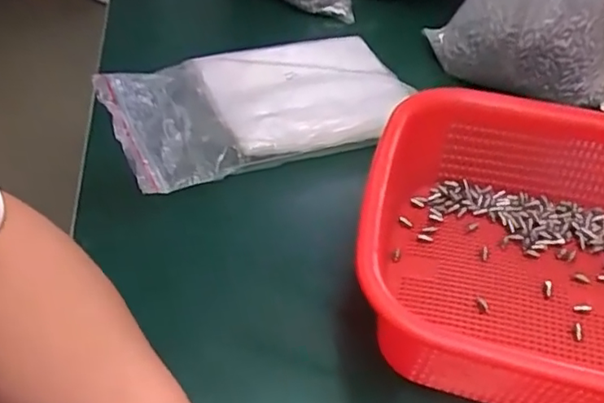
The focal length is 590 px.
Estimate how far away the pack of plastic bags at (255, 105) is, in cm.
47.9
